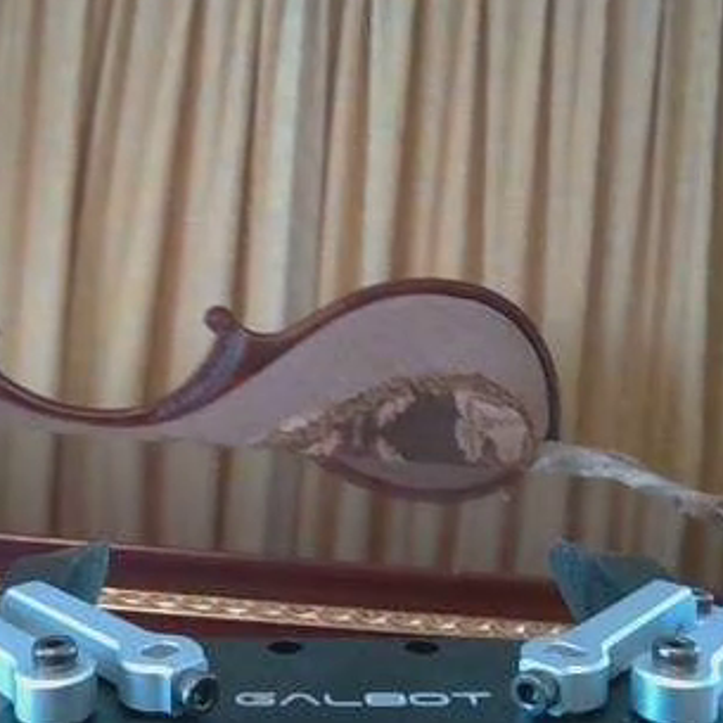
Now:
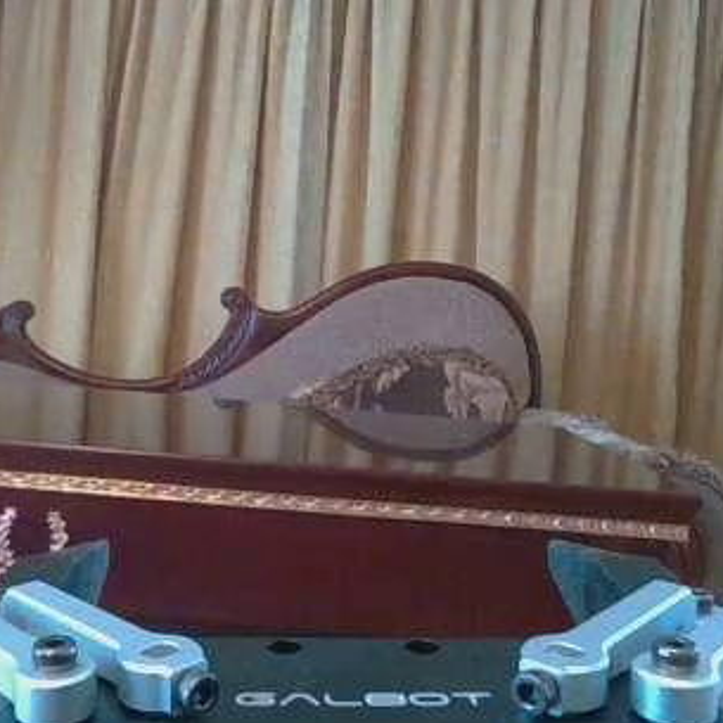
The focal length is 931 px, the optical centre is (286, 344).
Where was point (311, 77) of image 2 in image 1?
[305, 78]
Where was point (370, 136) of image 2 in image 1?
[369, 142]
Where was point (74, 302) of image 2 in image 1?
[46, 322]
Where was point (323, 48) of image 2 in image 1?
[318, 47]
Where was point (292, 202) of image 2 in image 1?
[284, 214]
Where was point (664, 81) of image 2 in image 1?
[686, 85]
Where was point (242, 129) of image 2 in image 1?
[230, 134]
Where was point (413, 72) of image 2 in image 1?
[415, 73]
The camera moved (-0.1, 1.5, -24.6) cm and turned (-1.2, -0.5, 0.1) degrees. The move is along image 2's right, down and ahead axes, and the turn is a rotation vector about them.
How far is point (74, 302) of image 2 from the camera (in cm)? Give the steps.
Match in image 1: (46, 322)
Lens distortion: small
Without the rotation = (46, 322) rotated by (1.2, 0.5, -0.1) degrees = (54, 303)
Shift in x = 54 - 74 = -20 px
Pixels from centre = 54 - 286 = -232 px
Depth = (focal length * move right - pixels from centre * move ahead) / shift = (931 * (-0.1) - (-232) * (-24.6)) / (-20) = (-93.1 - 5707.2) / (-20) = -5800.3 / (-20) = 290.0 cm
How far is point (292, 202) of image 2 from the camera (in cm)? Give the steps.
Match in image 1: (284, 214)
Lens distortion: small
Without the rotation = (284, 214) rotated by (1.2, 0.5, -0.1) degrees = (292, 194)
Shift in y = 194 - 202 = -8 px, too small to triangulate
Depth by eye ~ 290.8 cm
